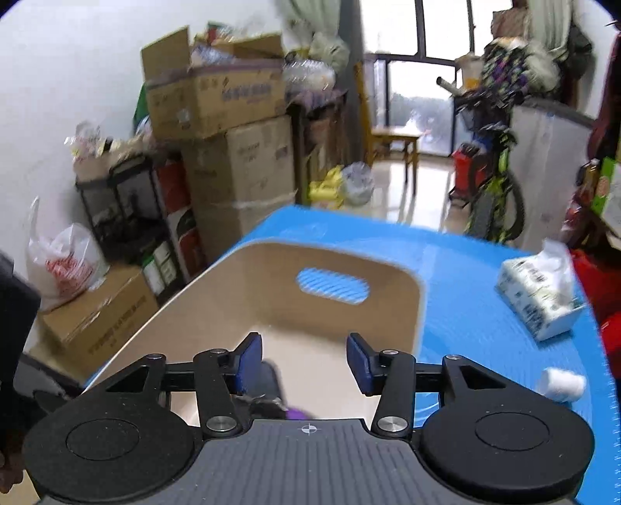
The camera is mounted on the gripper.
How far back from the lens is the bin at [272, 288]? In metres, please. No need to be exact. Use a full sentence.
The depth of the bin at [272, 288] is 0.35 metres.

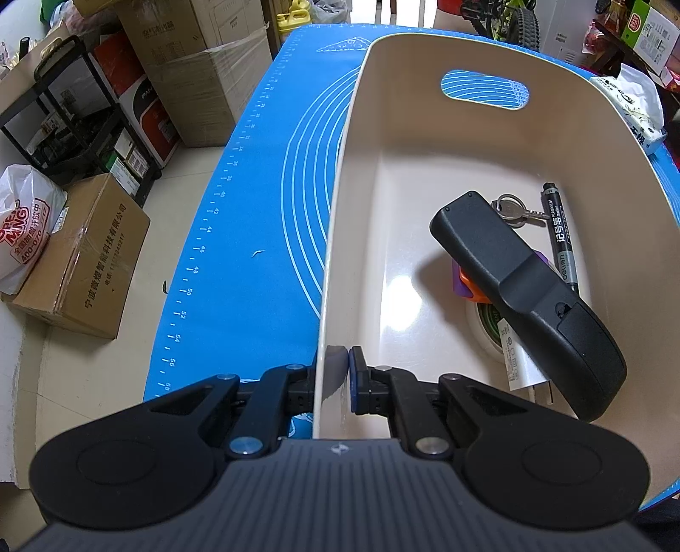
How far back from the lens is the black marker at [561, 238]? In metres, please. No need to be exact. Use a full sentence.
The depth of the black marker at [561, 238] is 0.22 metres.

